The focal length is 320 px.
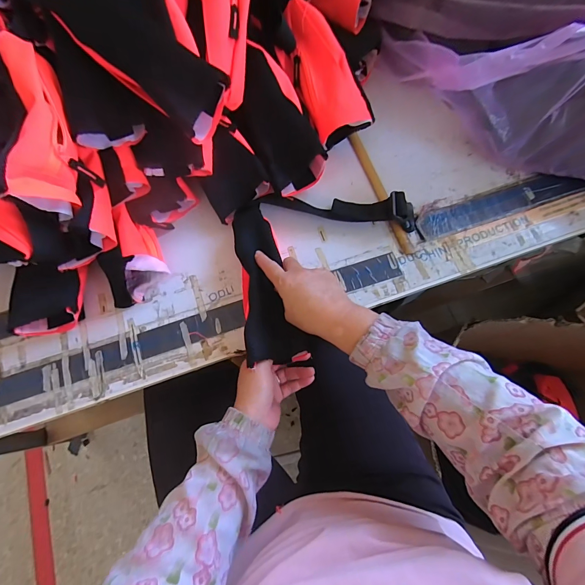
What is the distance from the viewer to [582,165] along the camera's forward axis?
469mm

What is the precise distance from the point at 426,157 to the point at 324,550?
1.809 ft

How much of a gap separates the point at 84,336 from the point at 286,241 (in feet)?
1.061

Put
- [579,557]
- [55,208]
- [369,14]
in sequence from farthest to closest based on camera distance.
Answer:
[369,14], [55,208], [579,557]

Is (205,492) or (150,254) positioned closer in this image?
(205,492)

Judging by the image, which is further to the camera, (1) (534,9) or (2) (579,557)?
(1) (534,9)

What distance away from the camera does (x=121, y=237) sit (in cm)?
44.4

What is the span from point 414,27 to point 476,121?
0.202 metres

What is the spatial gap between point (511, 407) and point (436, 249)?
0.892 ft

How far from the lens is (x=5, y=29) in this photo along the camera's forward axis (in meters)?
0.384

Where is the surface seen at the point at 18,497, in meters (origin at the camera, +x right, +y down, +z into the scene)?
(-0.891, 0.667, 1.055)

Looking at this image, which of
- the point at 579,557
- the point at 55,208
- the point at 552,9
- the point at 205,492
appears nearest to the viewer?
the point at 579,557

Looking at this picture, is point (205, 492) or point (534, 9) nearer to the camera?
point (205, 492)

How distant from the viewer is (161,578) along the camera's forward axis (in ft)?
0.920

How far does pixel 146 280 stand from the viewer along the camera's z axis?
0.472 metres

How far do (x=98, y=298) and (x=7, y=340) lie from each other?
13.8 centimetres

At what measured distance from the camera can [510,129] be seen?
456 mm

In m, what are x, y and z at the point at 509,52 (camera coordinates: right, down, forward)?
(0.256, -0.283, 0.382)

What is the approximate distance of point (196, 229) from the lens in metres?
0.511

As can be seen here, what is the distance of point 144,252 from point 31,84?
0.714ft

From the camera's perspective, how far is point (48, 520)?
40.81 inches

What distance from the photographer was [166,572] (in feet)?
0.926

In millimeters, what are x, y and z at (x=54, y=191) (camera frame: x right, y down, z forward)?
(-278, -118, 379)
